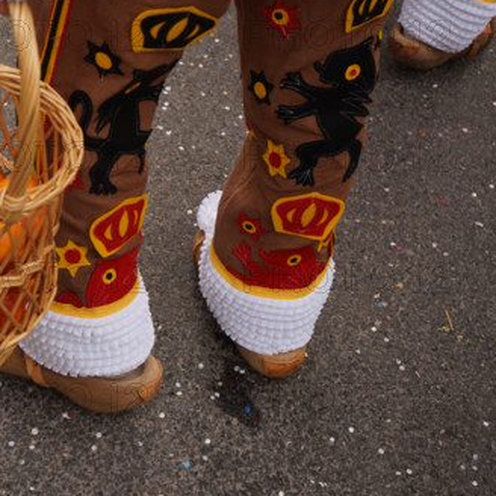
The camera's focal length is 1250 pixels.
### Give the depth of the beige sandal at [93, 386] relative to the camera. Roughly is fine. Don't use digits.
one hundred sixty centimetres

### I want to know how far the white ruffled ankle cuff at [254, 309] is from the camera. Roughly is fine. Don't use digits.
one hundred sixty-seven centimetres

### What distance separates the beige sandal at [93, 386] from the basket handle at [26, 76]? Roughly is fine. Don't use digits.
sixty centimetres

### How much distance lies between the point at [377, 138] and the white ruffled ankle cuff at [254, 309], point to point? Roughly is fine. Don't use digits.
sixty centimetres

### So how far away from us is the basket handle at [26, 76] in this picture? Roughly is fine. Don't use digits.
one hundred eleven centimetres

